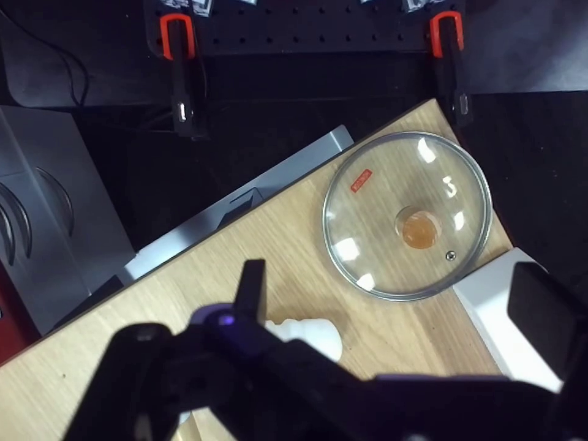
* **object width the lid:** 7 in
* **the lid observed depth:** 18 in
